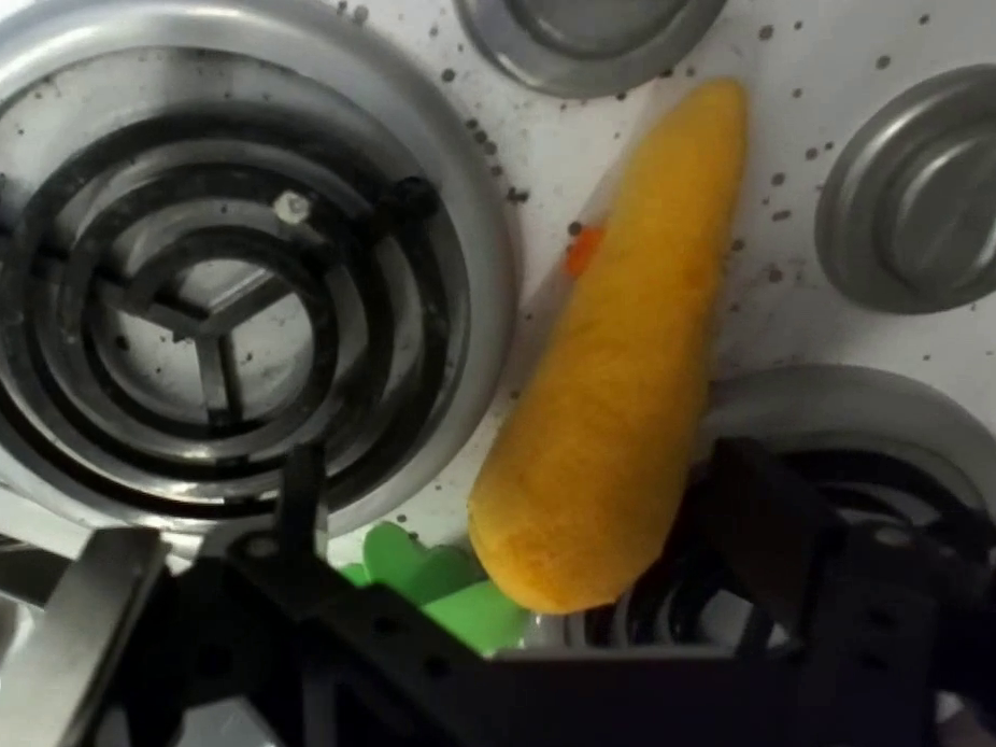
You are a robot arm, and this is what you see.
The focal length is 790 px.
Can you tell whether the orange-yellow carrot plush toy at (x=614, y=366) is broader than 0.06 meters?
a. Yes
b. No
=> b
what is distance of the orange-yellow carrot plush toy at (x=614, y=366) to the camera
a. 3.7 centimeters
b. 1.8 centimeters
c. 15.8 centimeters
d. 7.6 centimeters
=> c
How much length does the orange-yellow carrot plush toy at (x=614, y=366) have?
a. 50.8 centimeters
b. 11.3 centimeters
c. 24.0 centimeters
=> b
